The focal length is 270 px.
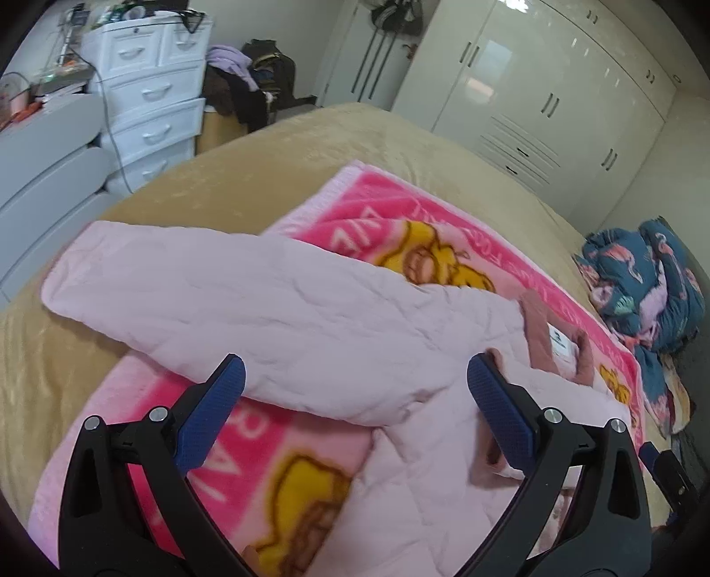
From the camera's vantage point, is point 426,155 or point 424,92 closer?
point 426,155

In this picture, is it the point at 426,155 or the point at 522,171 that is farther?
the point at 522,171

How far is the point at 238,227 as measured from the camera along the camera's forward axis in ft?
1.14

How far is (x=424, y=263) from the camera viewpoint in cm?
42.0

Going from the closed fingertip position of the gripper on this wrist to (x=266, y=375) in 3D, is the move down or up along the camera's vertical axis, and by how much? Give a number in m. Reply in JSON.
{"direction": "down", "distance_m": 0.037}

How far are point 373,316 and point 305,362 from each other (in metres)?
0.09

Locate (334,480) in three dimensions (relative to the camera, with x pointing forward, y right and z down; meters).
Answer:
(0.188, -0.017, 0.168)

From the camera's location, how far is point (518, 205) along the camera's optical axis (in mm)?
974

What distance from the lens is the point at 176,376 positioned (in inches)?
7.56

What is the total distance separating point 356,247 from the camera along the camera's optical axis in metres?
0.37

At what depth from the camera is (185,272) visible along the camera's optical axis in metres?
0.22

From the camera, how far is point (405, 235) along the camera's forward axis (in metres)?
0.41

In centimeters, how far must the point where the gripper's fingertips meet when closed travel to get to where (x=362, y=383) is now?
9.9

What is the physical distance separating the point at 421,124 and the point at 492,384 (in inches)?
98.31

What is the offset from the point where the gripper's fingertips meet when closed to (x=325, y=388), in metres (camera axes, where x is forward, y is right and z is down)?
(0.075, -0.023, 0.049)

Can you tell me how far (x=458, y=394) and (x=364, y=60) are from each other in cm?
320.0

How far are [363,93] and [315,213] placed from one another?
9.552ft

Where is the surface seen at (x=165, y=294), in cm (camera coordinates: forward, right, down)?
(20.4, -17.1, 1.0)

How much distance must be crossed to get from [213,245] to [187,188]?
0.21 meters

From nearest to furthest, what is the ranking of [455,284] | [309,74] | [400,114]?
[455,284] → [400,114] → [309,74]

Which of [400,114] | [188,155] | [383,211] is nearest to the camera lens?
[383,211]

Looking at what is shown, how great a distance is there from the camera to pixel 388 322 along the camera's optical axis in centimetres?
27.3

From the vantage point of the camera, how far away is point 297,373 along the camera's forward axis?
20.4cm

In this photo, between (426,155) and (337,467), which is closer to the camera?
(337,467)

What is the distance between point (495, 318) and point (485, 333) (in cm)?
4.0

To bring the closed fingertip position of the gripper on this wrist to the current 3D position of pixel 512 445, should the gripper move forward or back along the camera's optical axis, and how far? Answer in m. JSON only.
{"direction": "back", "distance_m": 0.065}

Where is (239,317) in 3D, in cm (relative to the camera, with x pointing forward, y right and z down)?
(21.5, -9.7, 2.9)
